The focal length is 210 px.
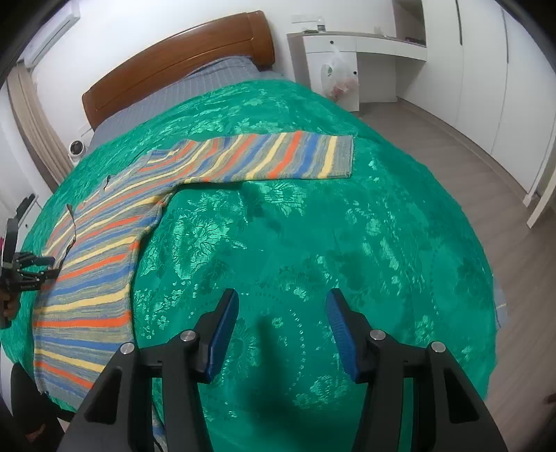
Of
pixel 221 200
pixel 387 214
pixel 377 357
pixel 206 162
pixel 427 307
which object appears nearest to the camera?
pixel 377 357

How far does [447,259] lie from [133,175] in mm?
505

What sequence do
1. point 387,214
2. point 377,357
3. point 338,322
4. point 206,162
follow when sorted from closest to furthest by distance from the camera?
point 377,357 < point 338,322 < point 387,214 < point 206,162

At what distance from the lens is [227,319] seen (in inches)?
3.68

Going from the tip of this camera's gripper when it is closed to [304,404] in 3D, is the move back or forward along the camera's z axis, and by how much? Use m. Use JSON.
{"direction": "back", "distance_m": 0.026}

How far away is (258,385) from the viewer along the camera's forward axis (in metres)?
0.115

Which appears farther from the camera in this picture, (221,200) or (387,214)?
(221,200)

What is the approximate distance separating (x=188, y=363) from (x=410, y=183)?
9.71 inches

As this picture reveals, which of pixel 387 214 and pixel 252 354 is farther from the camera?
pixel 387 214

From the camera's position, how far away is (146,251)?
8.13 inches

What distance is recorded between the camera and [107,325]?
156mm

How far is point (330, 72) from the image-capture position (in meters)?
1.124

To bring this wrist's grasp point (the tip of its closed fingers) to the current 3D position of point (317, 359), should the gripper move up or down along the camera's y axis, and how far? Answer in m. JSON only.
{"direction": "down", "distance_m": 0.040}

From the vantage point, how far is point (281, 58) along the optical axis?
138.7 cm

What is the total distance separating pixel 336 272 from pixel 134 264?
0.205 m

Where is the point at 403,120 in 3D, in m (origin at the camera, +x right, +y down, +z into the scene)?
(1.124, -1.074, 1.492)

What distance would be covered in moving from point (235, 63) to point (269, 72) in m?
0.262

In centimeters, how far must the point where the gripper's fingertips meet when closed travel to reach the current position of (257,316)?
3.1

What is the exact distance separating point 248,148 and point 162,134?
1.374 ft

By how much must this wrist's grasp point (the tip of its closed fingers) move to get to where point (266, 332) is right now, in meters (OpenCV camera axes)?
(-0.011, 0.028, 0.006)

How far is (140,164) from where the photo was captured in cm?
37.4

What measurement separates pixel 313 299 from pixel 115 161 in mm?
722

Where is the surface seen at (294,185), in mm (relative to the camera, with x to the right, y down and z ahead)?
(15, -57, 226)

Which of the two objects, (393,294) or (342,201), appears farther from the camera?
(342,201)

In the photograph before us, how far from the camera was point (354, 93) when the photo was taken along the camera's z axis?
1.306 metres

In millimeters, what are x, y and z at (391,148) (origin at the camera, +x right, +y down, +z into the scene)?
(169, -137, 274)

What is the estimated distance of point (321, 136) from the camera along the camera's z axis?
11.21 inches
